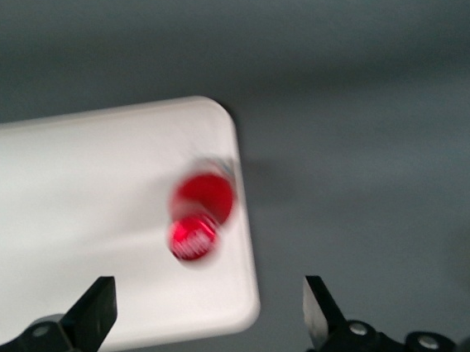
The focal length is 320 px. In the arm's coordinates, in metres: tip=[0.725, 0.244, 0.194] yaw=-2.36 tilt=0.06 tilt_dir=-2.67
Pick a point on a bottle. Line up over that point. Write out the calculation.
Bottle: at (198, 217)
Where the gripper would land: (207, 226)
Offset right in the picture ≈ -0.007 m
Offset up in the picture ≈ 0.006 m
Picture right, in the arm's axes = (cos(yaw), sin(yaw)) = (cos(-2.36), sin(-2.36)) = (-0.710, -0.704)
Picture up, in the arm's axes = (-sin(yaw), cos(yaw)) = (0.704, -0.710)
Move = offset right * picture right + offset up * picture up = -0.007 * (-0.710, -0.704) + 0.006 * (0.704, -0.710) = (0.009, 0.001) m
New position = tip + move = (0.725, 0.244) + (0.009, 0.001) = (0.734, 0.245) m
Length of the move = sqrt(0.009^2 + 0.001^2) = 0.009 m
Already lined up (within 0.02 m)? 0.009 < 0.02, so yes
